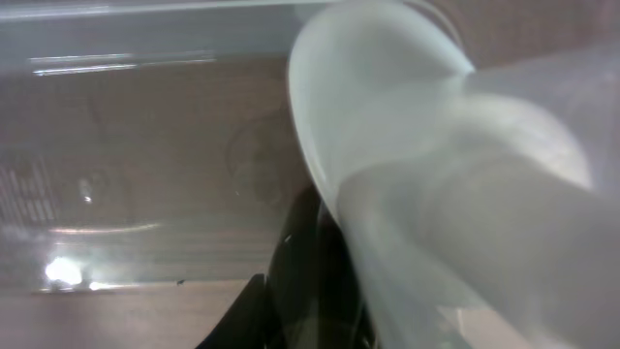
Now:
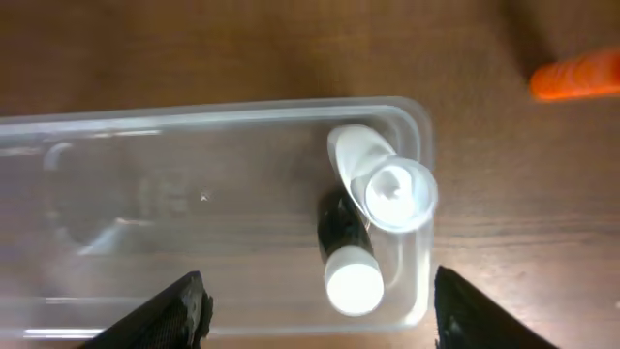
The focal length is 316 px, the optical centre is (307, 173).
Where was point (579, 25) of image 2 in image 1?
out of view
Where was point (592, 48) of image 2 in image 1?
out of view
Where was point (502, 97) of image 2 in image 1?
out of view
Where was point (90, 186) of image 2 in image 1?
out of view
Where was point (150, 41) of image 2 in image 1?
out of view
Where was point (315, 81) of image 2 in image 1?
out of view
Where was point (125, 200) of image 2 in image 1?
out of view
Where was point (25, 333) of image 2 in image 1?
out of view
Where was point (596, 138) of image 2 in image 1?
out of view
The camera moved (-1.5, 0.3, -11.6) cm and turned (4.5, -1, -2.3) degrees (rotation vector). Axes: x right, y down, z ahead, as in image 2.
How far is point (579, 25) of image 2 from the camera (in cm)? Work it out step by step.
Same point in image 1: out of view, so can't triangulate
Depth ≈ 24.1 cm
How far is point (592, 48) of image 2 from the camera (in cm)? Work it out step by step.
Same point in image 1: out of view, so can't triangulate
Depth ≈ 24.3 cm
